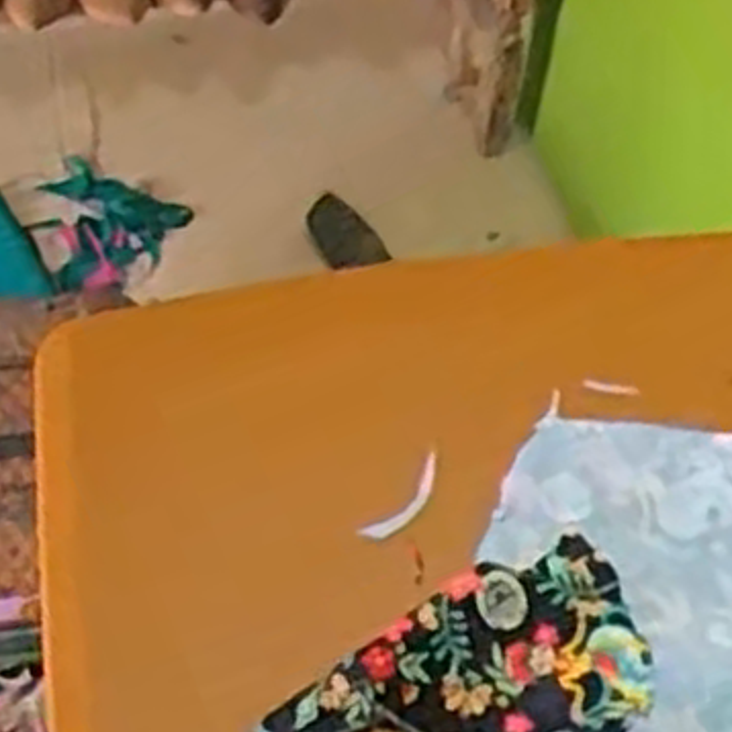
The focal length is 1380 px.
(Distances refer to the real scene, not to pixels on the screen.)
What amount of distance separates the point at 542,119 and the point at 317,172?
33.6 cm

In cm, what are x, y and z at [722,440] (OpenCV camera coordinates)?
(18.9, 3.9, 74.5)

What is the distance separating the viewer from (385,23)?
6.033ft

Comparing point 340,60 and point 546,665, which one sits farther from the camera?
point 340,60

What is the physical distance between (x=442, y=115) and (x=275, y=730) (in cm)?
134.2

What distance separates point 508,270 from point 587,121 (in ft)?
3.16

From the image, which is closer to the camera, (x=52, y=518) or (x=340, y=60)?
(x=52, y=518)

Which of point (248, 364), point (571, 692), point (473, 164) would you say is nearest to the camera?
point (571, 692)

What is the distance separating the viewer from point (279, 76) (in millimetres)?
1882

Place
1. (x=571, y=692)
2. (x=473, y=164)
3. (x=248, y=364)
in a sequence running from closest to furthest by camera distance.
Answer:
(x=571, y=692), (x=248, y=364), (x=473, y=164)

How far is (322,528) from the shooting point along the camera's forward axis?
815 millimetres

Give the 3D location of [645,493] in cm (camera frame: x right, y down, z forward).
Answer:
(14.3, 6.5, 72.1)

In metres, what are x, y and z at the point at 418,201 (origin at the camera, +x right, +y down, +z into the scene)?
(0.069, -0.222, 1.849)

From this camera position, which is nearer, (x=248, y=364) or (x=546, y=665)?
(x=546, y=665)

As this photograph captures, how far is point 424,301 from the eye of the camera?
772 mm

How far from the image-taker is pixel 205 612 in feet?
2.70

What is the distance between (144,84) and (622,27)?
68.1 cm

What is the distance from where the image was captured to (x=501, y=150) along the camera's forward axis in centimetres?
177.4

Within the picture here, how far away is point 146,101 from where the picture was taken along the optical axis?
74.68 inches

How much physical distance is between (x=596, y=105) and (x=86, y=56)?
706mm

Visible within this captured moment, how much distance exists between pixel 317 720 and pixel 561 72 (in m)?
1.20

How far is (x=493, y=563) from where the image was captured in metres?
0.68

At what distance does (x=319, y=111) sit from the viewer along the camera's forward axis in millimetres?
1889
